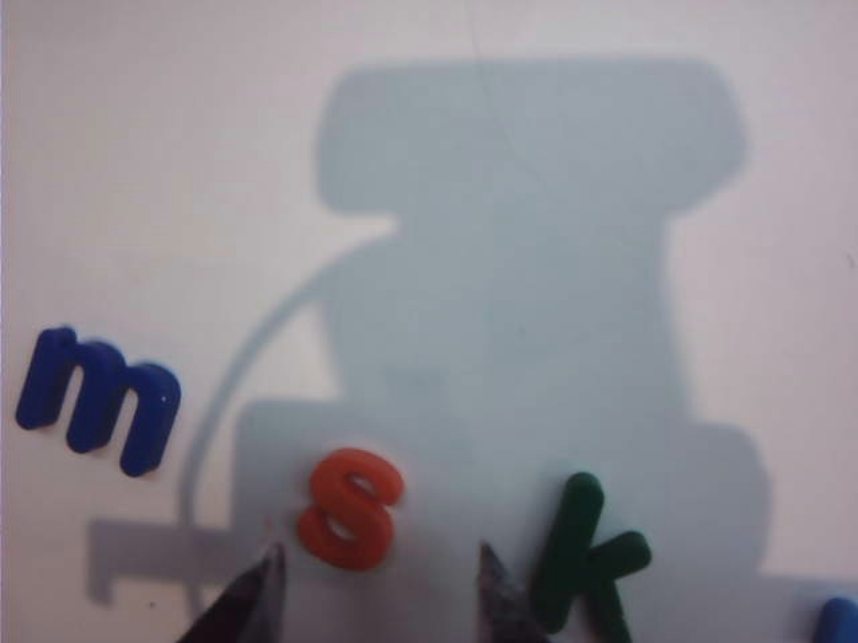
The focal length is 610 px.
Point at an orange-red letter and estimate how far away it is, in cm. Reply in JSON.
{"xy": [343, 501], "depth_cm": 12.4}
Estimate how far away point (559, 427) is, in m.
0.121
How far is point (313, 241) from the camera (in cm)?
12.6
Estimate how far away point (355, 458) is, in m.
0.124
